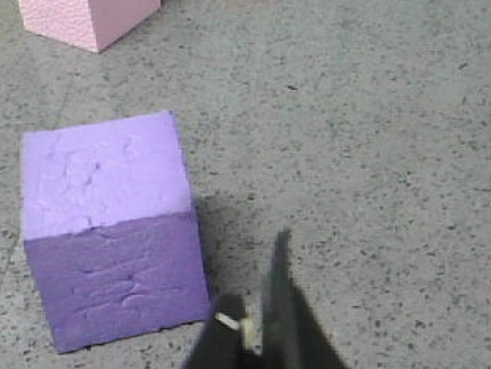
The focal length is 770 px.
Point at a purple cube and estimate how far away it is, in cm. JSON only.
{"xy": [112, 243], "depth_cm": 26.4}
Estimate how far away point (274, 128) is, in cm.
39.0
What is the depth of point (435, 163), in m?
0.360
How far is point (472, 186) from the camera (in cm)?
34.6
